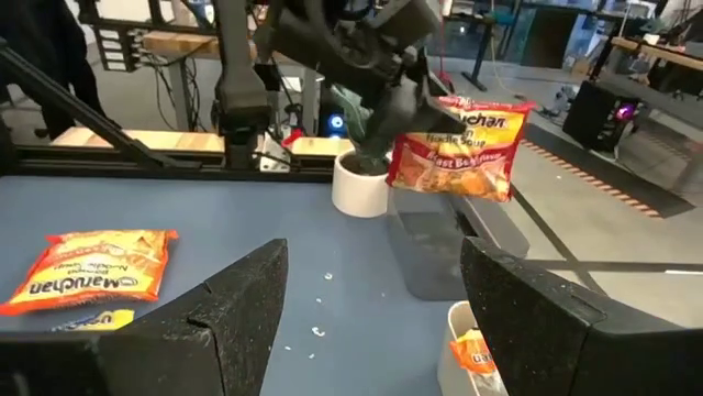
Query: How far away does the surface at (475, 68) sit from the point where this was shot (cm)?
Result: 464.4 centimeters
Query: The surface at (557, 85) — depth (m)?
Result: 4.476 meters
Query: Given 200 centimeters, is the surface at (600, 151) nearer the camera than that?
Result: nope
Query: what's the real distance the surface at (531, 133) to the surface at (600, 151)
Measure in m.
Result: 0.568 meters
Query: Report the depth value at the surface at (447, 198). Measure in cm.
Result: 63.8 centimeters
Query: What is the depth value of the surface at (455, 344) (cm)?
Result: 28.7 centimeters
